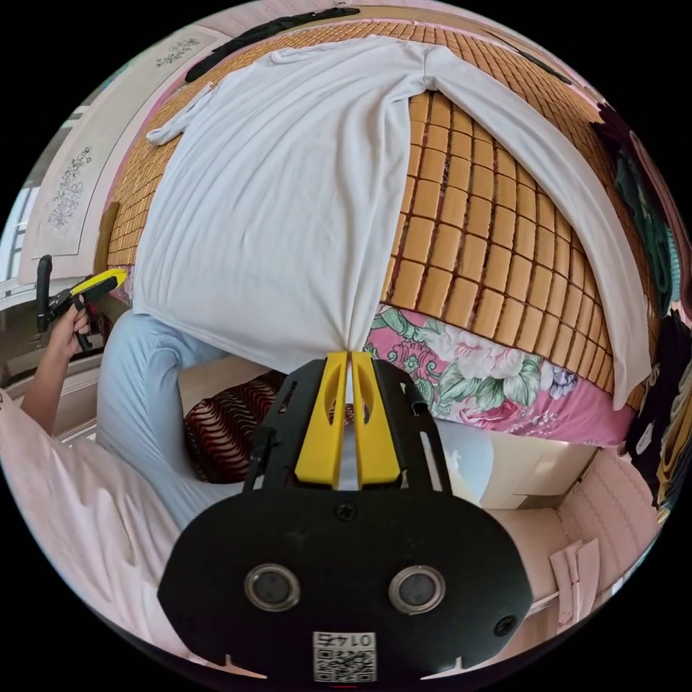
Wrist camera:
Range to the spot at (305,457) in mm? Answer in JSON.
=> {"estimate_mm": 62}
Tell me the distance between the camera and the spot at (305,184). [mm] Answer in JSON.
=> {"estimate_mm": 151}
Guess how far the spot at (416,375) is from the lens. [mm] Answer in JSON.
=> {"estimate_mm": 183}
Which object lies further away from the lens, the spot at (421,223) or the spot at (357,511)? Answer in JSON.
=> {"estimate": "spot at (421,223)"}
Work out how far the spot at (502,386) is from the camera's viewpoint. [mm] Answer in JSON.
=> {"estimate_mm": 157}
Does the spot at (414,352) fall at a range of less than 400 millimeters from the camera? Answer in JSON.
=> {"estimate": true}
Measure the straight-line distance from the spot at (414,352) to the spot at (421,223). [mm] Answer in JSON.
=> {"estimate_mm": 111}
